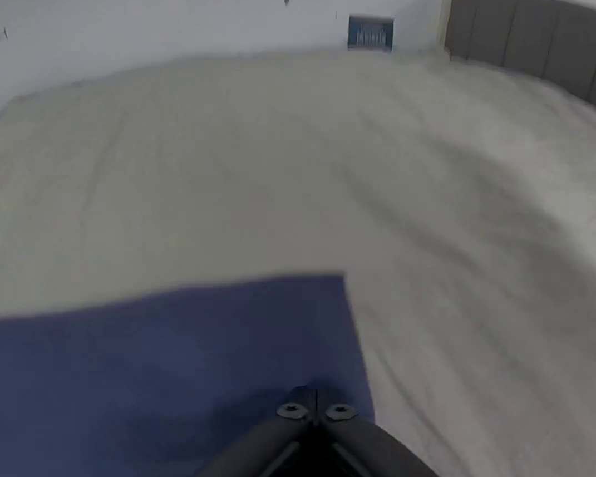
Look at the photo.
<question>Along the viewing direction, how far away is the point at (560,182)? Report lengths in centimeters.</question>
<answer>29.2 centimeters</answer>
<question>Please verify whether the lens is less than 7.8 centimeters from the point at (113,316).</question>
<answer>no</answer>
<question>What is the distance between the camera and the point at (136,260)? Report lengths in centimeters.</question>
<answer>20.2 centimeters</answer>
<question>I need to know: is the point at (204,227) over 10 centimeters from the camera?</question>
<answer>yes</answer>
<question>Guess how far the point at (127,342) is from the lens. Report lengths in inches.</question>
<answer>5.9 inches</answer>
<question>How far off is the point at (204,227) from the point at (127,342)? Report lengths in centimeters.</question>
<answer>10.4 centimeters</answer>
